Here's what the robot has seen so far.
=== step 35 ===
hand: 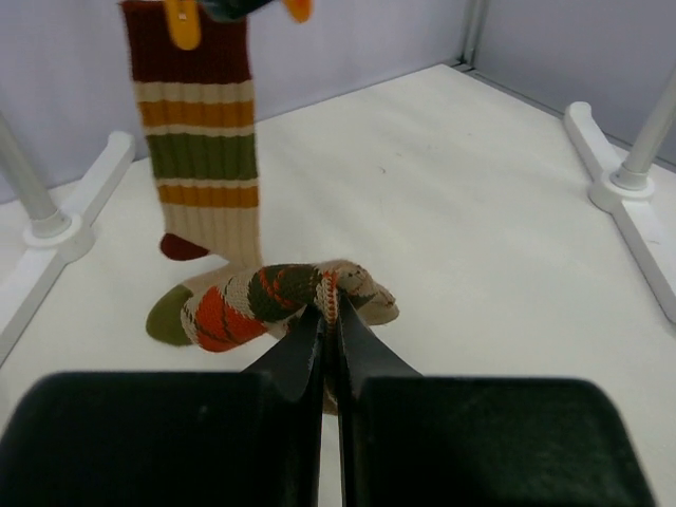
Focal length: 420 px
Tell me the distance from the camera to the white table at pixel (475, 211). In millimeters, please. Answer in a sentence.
The depth is 455mm.
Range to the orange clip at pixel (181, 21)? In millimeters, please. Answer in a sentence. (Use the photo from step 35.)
That's 206mm.
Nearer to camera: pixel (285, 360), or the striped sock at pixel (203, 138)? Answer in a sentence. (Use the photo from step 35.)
The closer one is pixel (285, 360).
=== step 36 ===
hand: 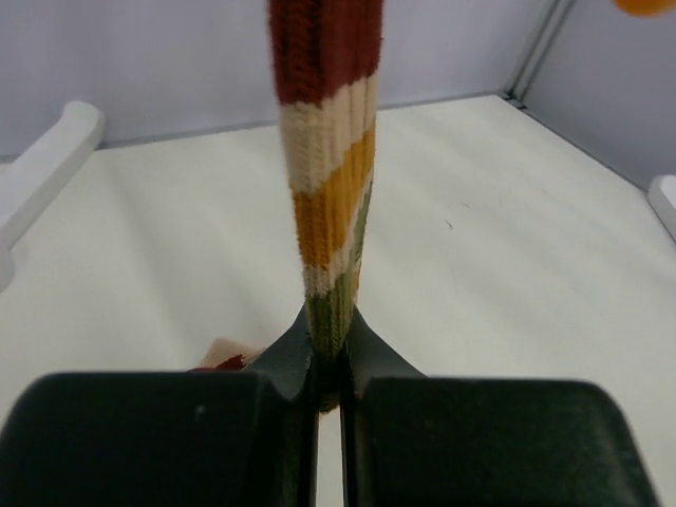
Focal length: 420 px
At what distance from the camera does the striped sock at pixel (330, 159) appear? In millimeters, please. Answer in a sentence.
The camera is 69mm from the striped sock at pixel (330, 159).
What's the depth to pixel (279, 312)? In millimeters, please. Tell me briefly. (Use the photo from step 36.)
Approximately 280mm.
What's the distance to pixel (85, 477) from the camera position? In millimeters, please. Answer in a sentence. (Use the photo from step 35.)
It's 30mm away.
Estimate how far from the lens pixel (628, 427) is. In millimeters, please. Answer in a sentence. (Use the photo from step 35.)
That's 291mm.
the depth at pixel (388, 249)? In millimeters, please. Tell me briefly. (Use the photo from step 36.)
Depth: 342mm.
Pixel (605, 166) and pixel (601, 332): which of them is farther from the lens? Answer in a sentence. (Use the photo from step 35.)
Pixel (605, 166) is deeper.
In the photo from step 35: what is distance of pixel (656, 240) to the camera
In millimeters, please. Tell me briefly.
Looks like 394mm.
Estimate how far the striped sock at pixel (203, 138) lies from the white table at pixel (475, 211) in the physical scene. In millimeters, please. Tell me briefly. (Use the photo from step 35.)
Around 309mm, point to point.
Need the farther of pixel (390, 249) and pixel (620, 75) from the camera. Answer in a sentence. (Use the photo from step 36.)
Pixel (620, 75) is the more distant one.
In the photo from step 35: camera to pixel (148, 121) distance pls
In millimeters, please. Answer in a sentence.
Its depth is about 241mm.
